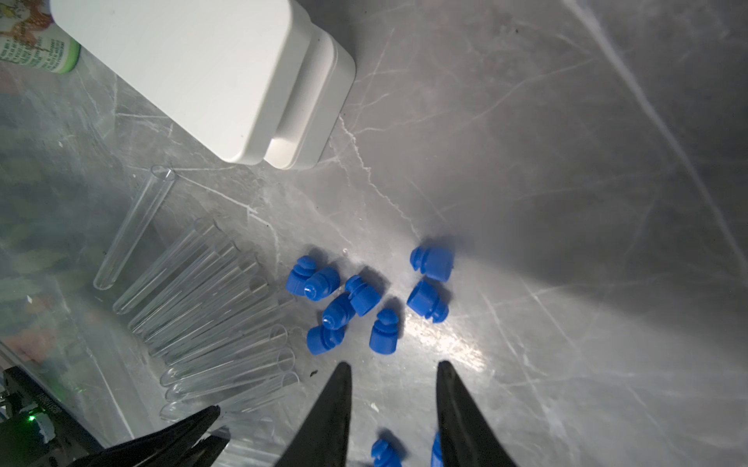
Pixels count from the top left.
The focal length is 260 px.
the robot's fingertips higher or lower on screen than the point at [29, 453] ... higher
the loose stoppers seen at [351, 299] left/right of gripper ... left
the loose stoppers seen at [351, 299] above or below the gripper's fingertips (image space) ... above
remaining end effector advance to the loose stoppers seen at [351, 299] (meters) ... 0.053
